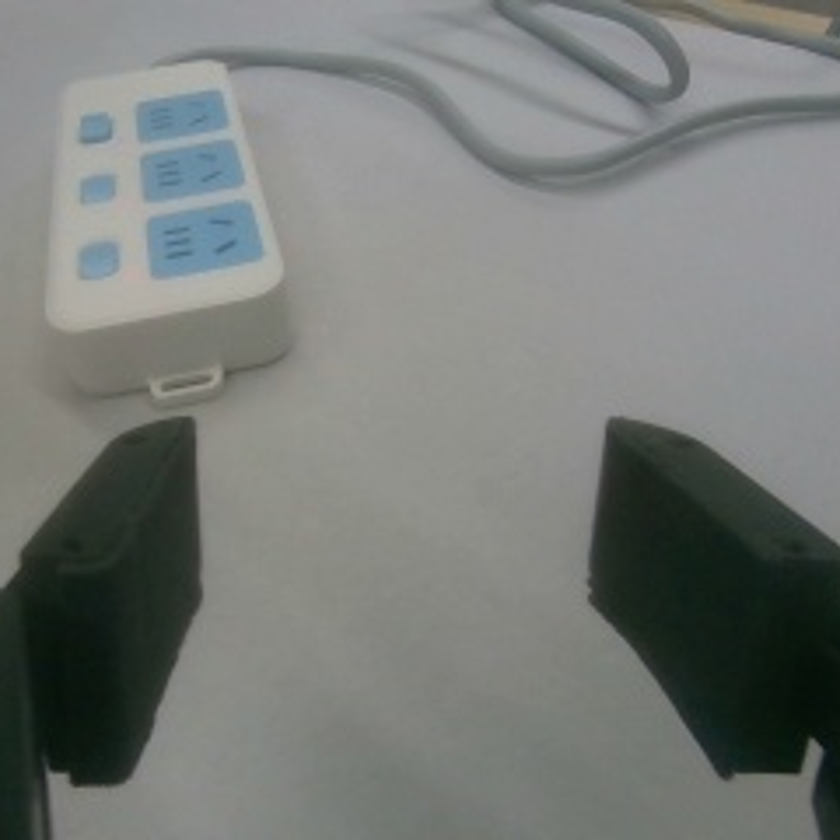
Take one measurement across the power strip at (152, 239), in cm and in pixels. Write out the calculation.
Actual span ~ 6.9 cm
Edges: (50, 257), (267, 219)
Apparent span = sqrt((267 - 50)**2 + (257 - 219)**2) = 220 px
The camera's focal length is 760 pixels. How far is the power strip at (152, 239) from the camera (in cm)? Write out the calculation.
Depth = focal length * actual span / apparent span = 760 * 6.9 / 220 = 23.8 cm
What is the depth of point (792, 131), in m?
0.32
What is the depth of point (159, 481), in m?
0.08
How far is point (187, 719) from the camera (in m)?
0.17
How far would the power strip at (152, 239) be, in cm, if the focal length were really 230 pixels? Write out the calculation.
Depth = focal length * actual span / apparent span = 230 * 6.9 / 220 = 7.2 cm
